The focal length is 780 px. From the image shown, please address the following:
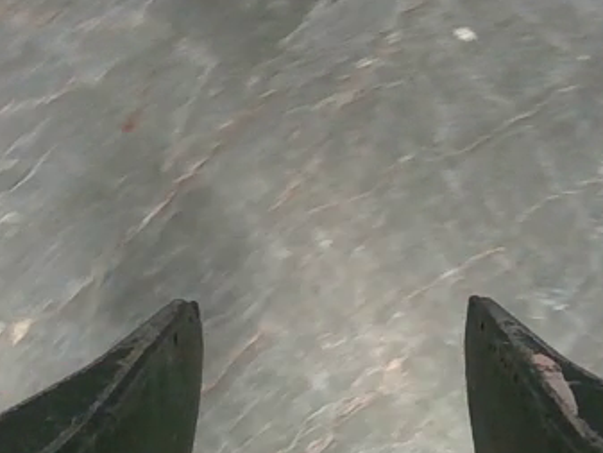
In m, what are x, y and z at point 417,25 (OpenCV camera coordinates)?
(0.037, -0.064, 0.244)

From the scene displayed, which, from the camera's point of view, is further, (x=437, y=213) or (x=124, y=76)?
(x=437, y=213)

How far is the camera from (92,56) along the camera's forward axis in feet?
0.724

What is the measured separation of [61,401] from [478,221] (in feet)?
0.592

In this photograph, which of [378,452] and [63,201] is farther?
[378,452]

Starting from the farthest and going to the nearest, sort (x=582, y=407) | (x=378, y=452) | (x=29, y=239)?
(x=378, y=452)
(x=29, y=239)
(x=582, y=407)

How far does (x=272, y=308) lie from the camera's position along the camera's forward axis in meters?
0.237

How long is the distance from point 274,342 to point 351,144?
66mm

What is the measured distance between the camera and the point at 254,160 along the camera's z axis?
0.233 meters

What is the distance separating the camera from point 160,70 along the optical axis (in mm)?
226

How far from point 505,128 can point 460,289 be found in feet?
0.182

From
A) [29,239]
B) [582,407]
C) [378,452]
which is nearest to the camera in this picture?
[582,407]

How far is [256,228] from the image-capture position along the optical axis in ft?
0.769

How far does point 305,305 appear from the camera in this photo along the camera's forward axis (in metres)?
0.239

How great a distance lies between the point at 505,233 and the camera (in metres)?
0.254

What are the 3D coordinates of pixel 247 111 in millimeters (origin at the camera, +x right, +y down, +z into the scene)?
(-16, -34, 232)

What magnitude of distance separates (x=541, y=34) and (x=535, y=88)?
0.018 meters

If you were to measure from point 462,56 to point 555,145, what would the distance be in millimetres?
45

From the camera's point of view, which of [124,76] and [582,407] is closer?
[582,407]

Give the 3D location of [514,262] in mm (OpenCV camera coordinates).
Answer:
(72, 12, 256)

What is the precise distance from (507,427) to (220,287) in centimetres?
13.5

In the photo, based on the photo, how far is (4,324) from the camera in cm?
21.9

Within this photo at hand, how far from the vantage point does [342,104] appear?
0.785 ft
